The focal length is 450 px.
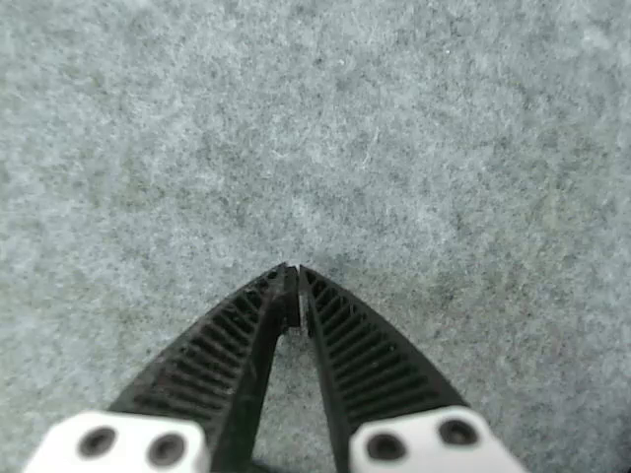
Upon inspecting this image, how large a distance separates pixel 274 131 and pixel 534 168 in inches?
3.29

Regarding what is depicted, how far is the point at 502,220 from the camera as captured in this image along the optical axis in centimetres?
14.3

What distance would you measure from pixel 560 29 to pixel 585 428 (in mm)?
132

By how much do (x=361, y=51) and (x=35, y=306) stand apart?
0.389 ft

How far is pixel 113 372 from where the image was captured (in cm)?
12.9

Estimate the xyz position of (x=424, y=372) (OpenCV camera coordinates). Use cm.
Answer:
(2.3, 2.9, 8.9)

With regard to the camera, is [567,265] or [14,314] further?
[567,265]

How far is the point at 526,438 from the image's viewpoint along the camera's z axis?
14.9cm

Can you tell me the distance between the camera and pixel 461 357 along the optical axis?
0.14 meters

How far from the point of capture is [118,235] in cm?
12.8

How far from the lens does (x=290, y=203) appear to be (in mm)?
134

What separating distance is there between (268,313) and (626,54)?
0.14 meters

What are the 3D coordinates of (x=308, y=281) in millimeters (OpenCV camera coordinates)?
(-1, 15, 126)

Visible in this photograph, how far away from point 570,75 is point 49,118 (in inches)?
6.18

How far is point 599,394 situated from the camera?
153 mm

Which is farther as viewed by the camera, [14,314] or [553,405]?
[553,405]

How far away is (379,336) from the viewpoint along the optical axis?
0.10m

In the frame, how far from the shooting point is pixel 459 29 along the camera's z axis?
0.14 m

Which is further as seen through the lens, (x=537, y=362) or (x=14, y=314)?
(x=537, y=362)

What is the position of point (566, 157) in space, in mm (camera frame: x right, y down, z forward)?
(83, -23, 145)

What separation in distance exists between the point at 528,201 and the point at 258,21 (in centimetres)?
10.0
